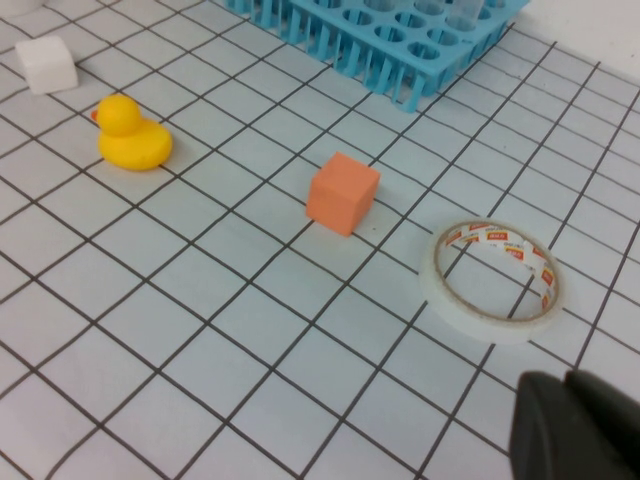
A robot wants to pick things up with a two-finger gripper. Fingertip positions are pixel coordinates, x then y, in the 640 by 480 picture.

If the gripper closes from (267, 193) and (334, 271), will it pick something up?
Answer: No

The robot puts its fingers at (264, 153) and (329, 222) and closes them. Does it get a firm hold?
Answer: No

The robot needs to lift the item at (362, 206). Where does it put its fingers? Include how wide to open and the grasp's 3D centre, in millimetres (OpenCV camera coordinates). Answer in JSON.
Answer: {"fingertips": [[305, 185], [374, 225]], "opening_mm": 59, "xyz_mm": [19, -30, 430]}

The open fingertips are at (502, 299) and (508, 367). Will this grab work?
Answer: Yes

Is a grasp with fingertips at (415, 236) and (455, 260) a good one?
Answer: Yes

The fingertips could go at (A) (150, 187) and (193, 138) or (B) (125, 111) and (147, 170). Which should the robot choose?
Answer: B

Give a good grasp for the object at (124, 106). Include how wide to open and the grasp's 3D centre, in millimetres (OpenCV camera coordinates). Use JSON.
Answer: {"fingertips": [[90, 144], [174, 120]], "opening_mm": 63, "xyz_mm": [-128, -82, 435]}

